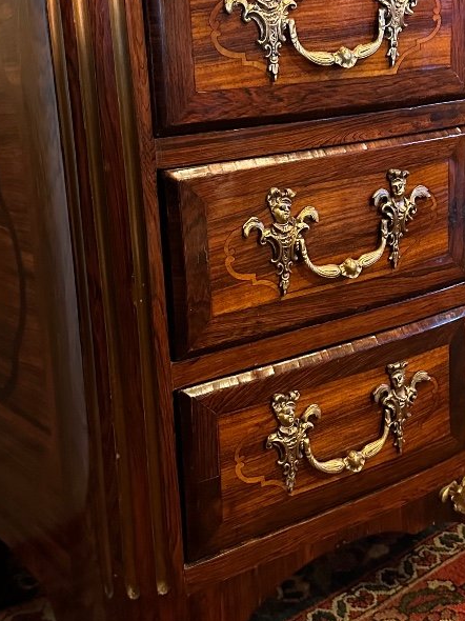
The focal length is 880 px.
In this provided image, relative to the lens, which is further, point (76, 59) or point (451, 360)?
point (451, 360)

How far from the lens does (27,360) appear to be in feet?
3.16

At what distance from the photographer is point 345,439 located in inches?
38.8

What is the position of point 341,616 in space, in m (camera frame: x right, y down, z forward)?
(0.15, 0.41, 1.23)

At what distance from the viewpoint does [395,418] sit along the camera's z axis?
1.01 metres

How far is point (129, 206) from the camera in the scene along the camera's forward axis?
0.78m

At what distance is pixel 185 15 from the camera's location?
76 cm

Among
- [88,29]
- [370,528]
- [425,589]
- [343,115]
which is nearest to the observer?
[88,29]

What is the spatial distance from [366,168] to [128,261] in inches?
11.0

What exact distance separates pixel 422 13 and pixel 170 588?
25.4 inches

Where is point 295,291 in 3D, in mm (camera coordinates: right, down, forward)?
(64, -21, 898)

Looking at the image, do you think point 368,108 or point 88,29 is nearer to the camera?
point 88,29

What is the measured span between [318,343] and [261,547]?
0.73ft

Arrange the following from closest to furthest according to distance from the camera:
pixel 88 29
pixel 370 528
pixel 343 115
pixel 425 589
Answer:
pixel 88 29 < pixel 343 115 < pixel 370 528 < pixel 425 589

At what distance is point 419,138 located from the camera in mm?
950

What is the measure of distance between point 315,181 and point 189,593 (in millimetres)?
434

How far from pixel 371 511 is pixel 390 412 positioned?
12cm

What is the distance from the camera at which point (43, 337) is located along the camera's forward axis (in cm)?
91

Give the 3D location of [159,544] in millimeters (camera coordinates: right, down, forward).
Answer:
(-70, 224, 889)

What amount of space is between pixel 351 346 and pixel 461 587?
1.66 feet

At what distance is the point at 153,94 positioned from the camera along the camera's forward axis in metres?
0.76

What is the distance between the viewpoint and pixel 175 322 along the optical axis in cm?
84

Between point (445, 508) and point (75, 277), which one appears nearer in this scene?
point (75, 277)
